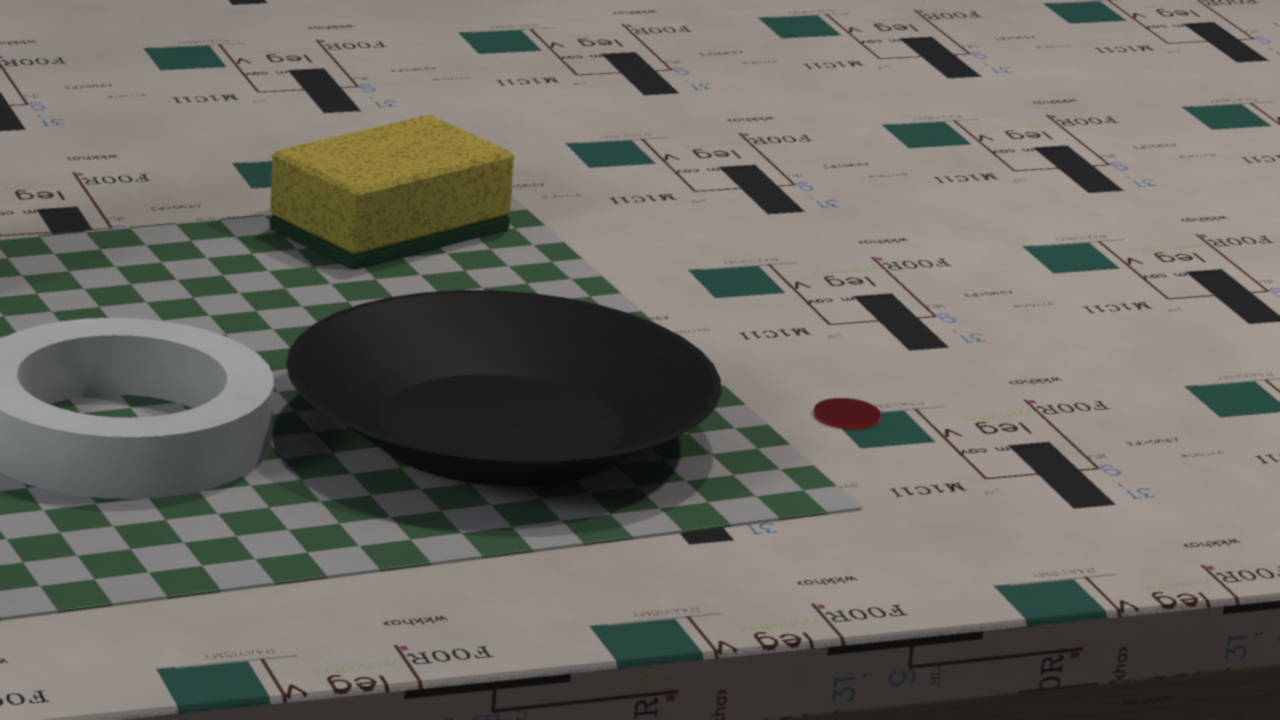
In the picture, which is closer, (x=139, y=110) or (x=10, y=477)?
(x=10, y=477)

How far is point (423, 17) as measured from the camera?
2.096 metres

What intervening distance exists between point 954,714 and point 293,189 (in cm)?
120.7

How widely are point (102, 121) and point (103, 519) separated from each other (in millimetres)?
410

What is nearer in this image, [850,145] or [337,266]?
[337,266]

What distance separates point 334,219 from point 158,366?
0.160 m

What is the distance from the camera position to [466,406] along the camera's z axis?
5.455 ft

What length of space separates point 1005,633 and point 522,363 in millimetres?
252

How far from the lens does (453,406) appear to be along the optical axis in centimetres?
166.2

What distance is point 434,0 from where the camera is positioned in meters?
2.121

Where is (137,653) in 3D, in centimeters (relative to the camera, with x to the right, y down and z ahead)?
(-16.6, 9.7, 146.7)

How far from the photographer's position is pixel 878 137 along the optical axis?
198.6 centimetres

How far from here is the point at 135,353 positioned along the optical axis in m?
1.654

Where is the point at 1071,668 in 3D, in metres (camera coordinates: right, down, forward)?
(0.150, 0.108, 1.553)

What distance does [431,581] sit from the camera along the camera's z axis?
60.38 inches

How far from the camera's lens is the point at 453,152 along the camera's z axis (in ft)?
5.991
